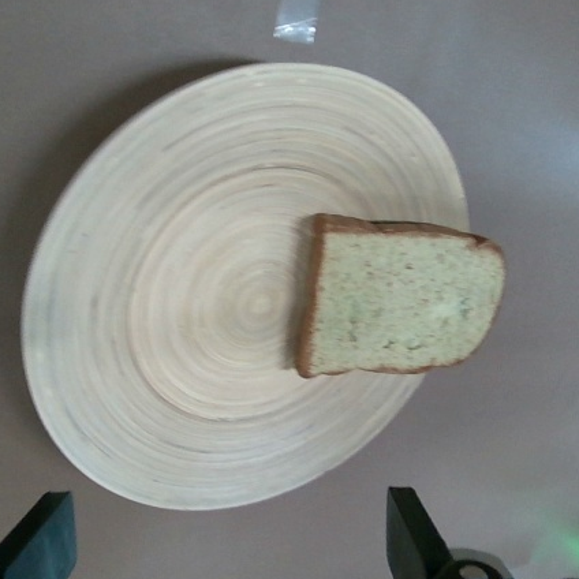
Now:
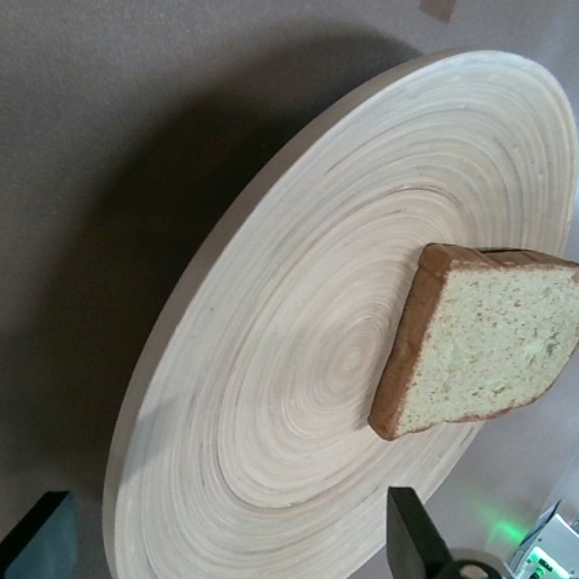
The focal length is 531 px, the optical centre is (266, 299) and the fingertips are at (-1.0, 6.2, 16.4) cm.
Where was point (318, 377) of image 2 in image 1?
[227, 314]
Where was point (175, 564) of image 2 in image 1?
[96, 423]
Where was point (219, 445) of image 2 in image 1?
[134, 348]
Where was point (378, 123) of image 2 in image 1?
[198, 117]
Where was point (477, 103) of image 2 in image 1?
[303, 100]
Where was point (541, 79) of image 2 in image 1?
[359, 80]
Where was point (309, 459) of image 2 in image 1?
[233, 384]
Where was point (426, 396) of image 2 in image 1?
[333, 342]
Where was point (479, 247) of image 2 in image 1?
[376, 220]
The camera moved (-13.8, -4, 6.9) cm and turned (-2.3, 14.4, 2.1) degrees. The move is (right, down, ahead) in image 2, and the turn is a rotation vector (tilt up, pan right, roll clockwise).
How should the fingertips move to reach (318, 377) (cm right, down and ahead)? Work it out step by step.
Match in image 1: (227, 314)
Lens distortion: small
Without the rotation = (227, 314) rotated by (2.3, -14.4, -2.1) degrees = (88, 297)
Disparity in x = 88 - 318 = -230 px
Pixels from centre = 88 - 266 = -178 px
Depth = (focal length * move right - pixels from centre * move ahead) / disparity = (531 * (-13.8) - (-178) * 6.9) / (-230) = (-7327.8 - (-1228.2)) / (-230) = -6099.6 / (-230) = 26.5 cm
Right of the camera = (x - centre x) * depth / focal length = (318 - 266) * 26.5 / 531 = 2.6 cm
Down from the camera = (y - centre y) * depth / focal length = (377 - 299) * 26.5 / 531 = 3.9 cm
From the fingertips = (right, down, depth) - fingertips = (2.6, 3.9, 26.5) - (-1.0, 6.2, 16.4) = (3.6, -2.3, 10.1) cm
Would the fingertips close on that exact spot? no
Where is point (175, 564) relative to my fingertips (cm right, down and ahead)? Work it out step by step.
Match in image 1: (96, 423)
Lens distortion: small
Without the rotation = (96, 423) rotated by (2.3, -14.4, -2.1) degrees = (-60, 424)
Disparity in x = -60 - 175 = -235 px
Pixels from centre = -60 - 266 = -326 px
Depth = (focal length * move right - pixels from centre * move ahead) / disparity = (531 * (-13.8) - (-326) * 6.9) / (-235) = (-7327.8 - (-2249.4)) / (-235) = -5078.4 / (-235) = 21.6 cm
Right of the camera = (x - centre x) * depth / focal length = (175 - 266) * 21.6 / 531 = -3.7 cm
Down from the camera = (y - centre y) * depth / focal length = (564 - 299) * 21.6 / 531 = 10.8 cm
From the fingertips = (right, down, depth) - fingertips = (-3.7, 10.8, 21.6) - (-1.0, 6.2, 16.4) = (-2.7, 4.6, 5.2) cm
Would the fingertips close on that exact spot? no
